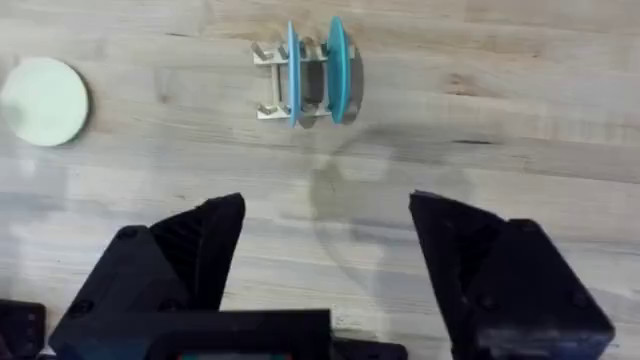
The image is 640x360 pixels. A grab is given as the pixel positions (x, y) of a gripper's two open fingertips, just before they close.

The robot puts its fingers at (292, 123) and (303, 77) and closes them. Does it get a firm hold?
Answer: No

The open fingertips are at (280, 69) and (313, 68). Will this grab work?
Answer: Yes

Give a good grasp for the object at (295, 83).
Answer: [[283, 77], [311, 77]]

